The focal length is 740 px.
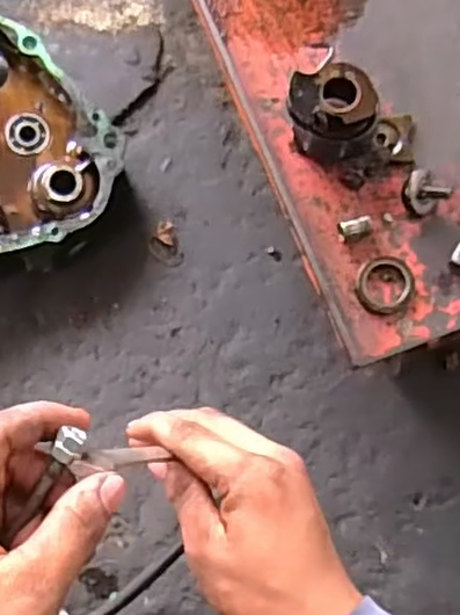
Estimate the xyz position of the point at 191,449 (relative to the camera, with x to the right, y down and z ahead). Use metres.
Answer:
(-0.019, 0.070, 0.355)

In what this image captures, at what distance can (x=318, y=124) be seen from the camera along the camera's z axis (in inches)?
13.95

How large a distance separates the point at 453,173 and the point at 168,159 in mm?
237

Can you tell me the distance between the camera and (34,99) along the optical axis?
53.7 centimetres

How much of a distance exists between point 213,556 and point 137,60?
385mm

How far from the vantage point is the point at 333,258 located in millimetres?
370

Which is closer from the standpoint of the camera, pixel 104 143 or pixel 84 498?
pixel 84 498

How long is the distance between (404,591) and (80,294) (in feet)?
0.997

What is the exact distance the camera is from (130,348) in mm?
522

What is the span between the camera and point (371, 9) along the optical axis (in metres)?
0.404

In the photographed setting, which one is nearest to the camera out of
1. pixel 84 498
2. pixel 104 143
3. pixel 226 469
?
pixel 84 498

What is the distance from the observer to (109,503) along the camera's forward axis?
0.910 feet

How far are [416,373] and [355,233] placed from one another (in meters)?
0.186

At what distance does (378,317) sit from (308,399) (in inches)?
6.69

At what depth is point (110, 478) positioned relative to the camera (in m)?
0.281

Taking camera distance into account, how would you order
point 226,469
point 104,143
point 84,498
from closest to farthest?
1. point 84,498
2. point 226,469
3. point 104,143

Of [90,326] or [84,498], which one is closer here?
[84,498]

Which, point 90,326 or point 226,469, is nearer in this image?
point 226,469

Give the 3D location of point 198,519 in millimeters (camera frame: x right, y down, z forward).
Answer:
(-16, 105, 354)

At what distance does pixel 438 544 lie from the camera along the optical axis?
50.4 cm

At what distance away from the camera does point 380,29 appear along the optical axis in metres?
0.403

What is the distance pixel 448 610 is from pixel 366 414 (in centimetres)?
14.1

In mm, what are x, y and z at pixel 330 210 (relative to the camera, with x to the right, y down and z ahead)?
(47, -45, 378)
